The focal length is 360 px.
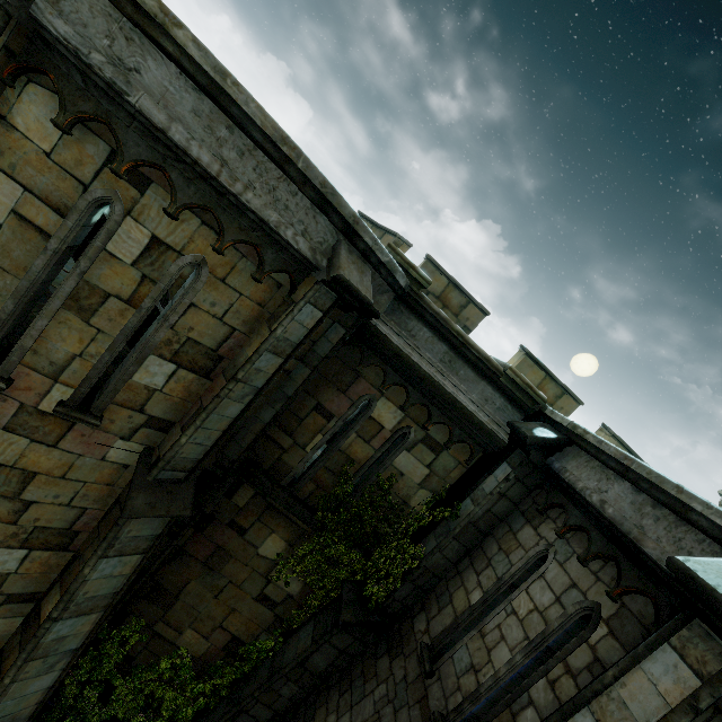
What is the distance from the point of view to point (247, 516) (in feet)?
23.2

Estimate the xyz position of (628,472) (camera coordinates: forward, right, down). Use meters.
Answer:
(4.65, 3.45, 1.43)

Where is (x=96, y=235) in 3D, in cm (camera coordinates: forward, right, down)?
(389, -285, -136)

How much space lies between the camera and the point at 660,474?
4.26 m

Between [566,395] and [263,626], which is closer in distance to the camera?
[263,626]

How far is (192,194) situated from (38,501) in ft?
15.1

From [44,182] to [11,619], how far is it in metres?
6.51

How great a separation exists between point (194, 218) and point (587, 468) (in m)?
6.23

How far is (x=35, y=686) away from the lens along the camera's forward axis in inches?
224

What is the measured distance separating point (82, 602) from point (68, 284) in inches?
190

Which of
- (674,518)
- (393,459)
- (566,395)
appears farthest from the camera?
(566,395)

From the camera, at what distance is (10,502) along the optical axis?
4.75 m

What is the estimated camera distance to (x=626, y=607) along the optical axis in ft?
13.0

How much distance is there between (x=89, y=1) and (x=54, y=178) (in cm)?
157

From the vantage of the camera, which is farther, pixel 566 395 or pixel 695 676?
pixel 566 395

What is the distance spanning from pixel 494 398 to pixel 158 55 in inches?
258

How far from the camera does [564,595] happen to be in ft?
14.9

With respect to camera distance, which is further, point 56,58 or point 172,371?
point 172,371

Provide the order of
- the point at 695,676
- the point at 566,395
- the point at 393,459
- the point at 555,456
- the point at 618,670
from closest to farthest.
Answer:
the point at 695,676, the point at 618,670, the point at 555,456, the point at 393,459, the point at 566,395

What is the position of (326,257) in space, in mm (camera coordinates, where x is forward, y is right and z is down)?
(4754, -453, -1359)

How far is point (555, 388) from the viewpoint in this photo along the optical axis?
1052 cm

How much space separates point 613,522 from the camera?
4430 mm

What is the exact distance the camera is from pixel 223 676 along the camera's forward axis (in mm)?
7176
